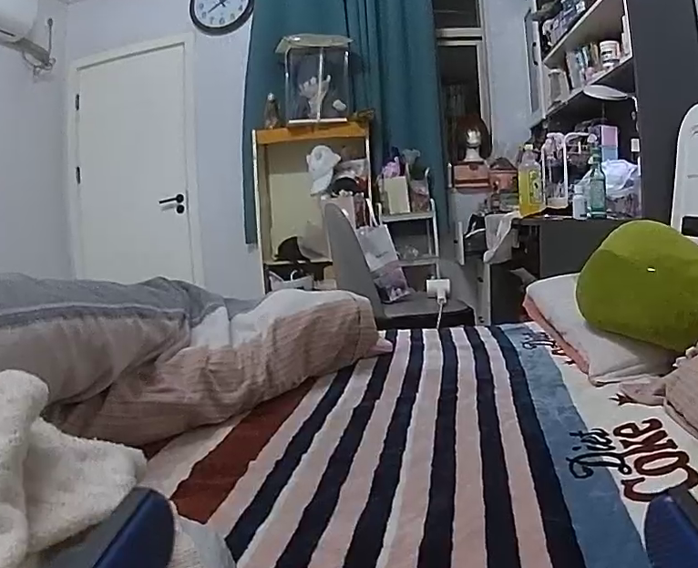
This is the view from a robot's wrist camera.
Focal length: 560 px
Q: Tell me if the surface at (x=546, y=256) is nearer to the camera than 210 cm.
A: Yes.
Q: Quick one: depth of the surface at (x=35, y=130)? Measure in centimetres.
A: 306.7 cm.
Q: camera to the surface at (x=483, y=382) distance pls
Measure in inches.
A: 40.4 in.
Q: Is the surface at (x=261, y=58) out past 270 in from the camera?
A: No.
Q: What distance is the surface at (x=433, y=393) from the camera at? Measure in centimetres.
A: 99.7 cm.
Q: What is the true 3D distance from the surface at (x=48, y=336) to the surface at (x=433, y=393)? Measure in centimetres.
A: 66.8 cm.
